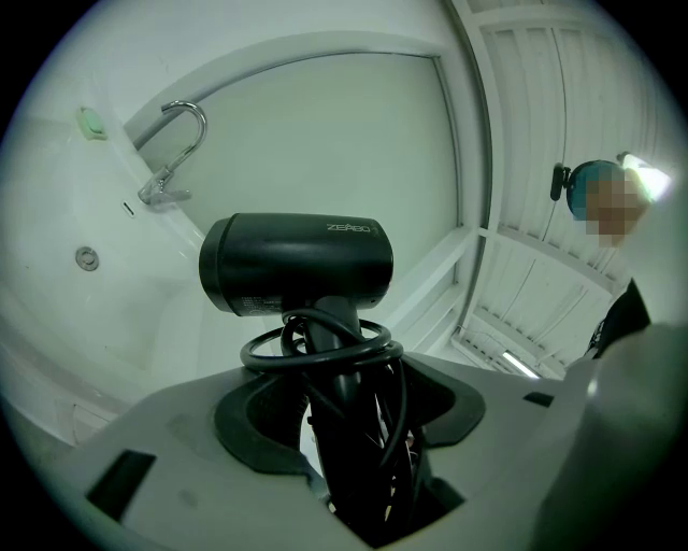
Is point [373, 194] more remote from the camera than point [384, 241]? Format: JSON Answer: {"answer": true}
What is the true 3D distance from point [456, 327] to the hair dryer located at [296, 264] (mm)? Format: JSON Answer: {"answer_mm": 3738}
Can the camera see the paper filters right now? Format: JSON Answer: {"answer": false}
